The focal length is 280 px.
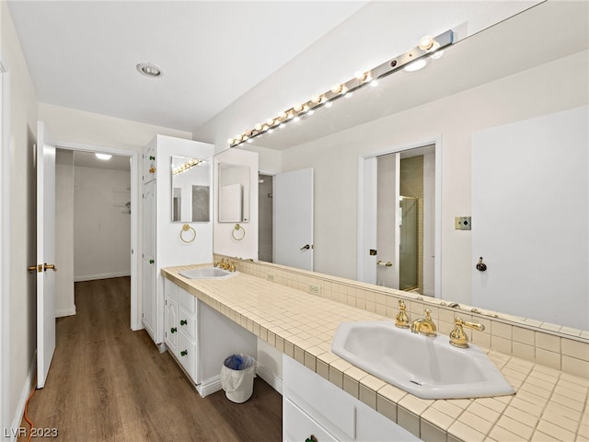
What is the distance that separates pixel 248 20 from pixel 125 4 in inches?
24.7

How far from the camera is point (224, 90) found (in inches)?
92.7

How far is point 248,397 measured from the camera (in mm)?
1940

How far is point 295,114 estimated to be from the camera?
1.81m

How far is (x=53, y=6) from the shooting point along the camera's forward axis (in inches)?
57.2

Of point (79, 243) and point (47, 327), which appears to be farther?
point (79, 243)

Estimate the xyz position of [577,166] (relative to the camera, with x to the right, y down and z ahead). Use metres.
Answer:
(0.83, -0.16, 0.81)

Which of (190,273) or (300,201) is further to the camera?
(190,273)

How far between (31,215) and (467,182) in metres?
3.01

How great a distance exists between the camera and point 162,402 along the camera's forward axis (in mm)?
1896

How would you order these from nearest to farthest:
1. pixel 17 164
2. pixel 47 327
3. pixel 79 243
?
1. pixel 17 164
2. pixel 47 327
3. pixel 79 243

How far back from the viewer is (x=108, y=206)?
601 cm

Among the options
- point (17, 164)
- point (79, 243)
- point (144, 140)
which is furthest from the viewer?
point (79, 243)

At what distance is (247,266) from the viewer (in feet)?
7.74

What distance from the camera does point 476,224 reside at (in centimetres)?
104

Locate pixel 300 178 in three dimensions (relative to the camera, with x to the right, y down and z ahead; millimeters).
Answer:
(37, -266, 1735)

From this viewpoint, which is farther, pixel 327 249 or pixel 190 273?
pixel 190 273

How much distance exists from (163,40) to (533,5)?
6.00 ft

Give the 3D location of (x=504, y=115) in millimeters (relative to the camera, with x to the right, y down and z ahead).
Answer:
(715, -358, 949)

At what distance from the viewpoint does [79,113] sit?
2785 millimetres

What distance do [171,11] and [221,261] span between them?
75.7 inches

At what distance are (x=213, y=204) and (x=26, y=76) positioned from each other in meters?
1.62

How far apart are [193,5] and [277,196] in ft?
3.72
